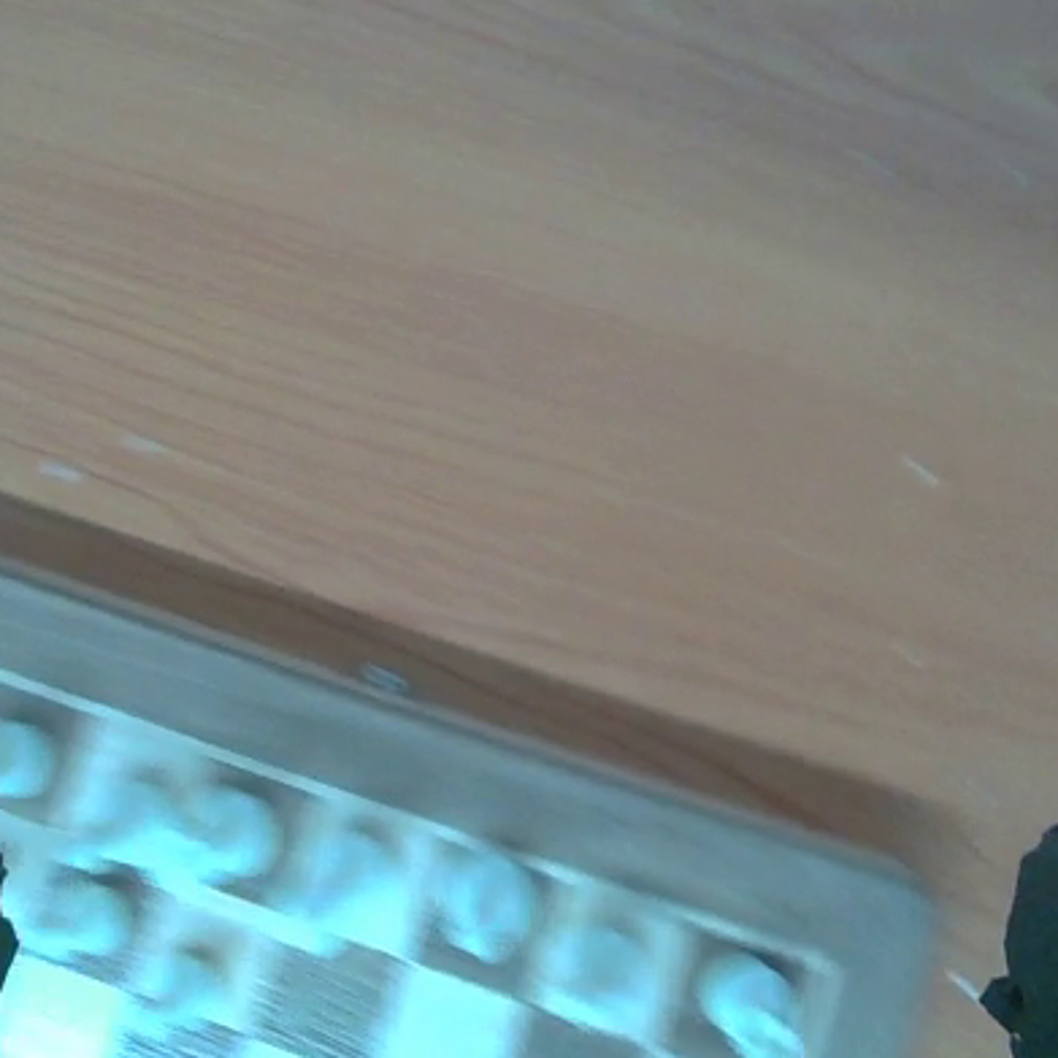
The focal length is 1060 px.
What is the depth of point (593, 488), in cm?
28.2
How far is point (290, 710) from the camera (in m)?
0.259
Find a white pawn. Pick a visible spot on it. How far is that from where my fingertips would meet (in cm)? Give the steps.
Where the fingertips would meet: at (513, 869), depth ~ 9.5 cm
White pawn: at (750, 1002), depth ~ 24.0 cm
Ahead = object depth - fingertip depth = 24.0 - 9.5 = 14.5 cm
Right of the fingertips ~ 5.6 cm
Down from the fingertips ~ 8.2 cm
Distance = sqrt(ahead**2 + right**2 + down**2) = sqrt(14.5**2 + 5.6**2 + 8.2**2) = 17.6 cm
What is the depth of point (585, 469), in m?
0.283
